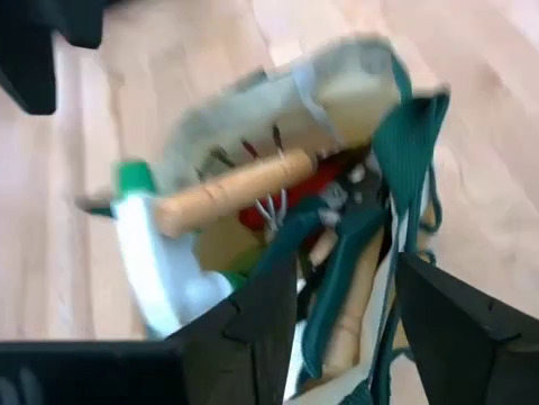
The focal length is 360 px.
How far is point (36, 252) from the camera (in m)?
0.36
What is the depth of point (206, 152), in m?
0.22
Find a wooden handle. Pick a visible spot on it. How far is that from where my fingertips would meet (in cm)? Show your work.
Where the fingertips would meet: at (343, 266), depth ≈ 10.9 cm
Wooden handle: at (211, 200), depth ≈ 15.4 cm
Forward = object depth − fingertip depth = 15.4 − 10.9 = 4.5 cm
Right of the fingertips ≈ -5.2 cm
Down from the fingertips ≈ -2.0 cm
Distance = √(forward² + right² + down²) = √(4.5² + (-5.2)² + (-2.0)²) = 7.2 cm
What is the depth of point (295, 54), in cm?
40.7
